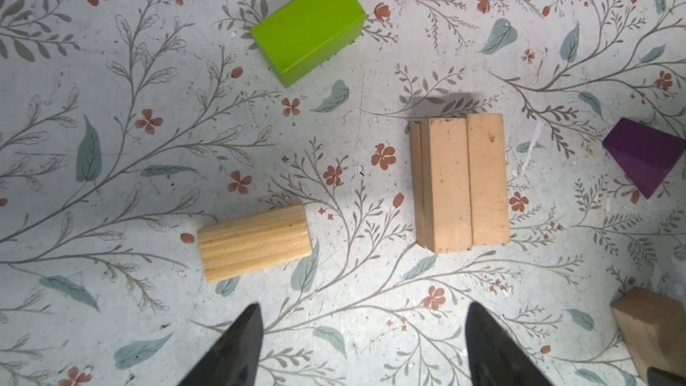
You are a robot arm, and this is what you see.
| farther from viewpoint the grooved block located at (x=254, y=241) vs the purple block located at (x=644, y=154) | purple block |
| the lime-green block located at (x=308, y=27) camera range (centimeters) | 16.9 |
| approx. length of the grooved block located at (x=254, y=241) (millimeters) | 61 |
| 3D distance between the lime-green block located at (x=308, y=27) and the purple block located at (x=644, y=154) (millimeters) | 249 |
